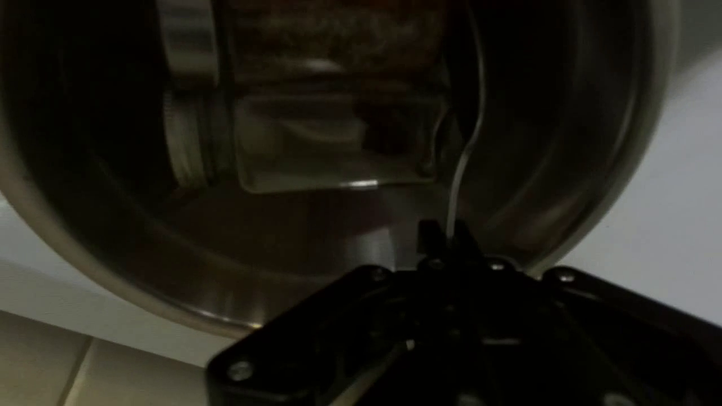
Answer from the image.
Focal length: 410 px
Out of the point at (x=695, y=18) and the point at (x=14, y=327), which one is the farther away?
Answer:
the point at (x=695, y=18)
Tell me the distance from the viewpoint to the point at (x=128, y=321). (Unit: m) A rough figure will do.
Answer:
0.18 m
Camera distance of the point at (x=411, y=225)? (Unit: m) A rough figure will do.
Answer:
0.17 m
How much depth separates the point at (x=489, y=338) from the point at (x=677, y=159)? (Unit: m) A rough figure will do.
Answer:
0.19 m
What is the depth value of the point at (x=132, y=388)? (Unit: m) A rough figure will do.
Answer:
0.23 m
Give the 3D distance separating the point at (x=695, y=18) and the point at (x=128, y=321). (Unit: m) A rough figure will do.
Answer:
0.34 m
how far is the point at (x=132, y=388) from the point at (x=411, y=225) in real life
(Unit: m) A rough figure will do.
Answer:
0.18 m
